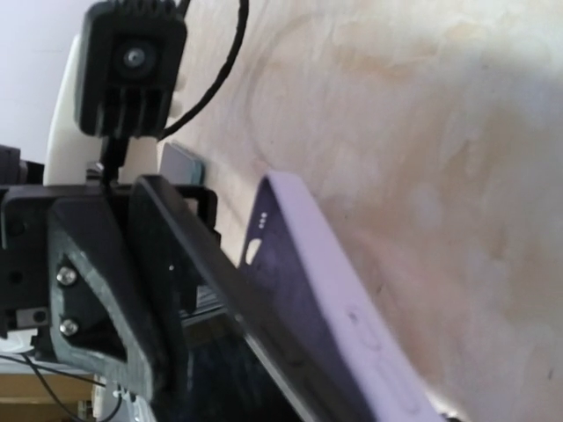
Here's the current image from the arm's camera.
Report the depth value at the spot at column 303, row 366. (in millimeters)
72
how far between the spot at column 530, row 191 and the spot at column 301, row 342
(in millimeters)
82
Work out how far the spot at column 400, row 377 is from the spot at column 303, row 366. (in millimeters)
16
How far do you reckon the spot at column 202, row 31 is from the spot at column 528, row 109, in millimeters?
377
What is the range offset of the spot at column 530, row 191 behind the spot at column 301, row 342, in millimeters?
38
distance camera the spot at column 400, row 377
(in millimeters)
69
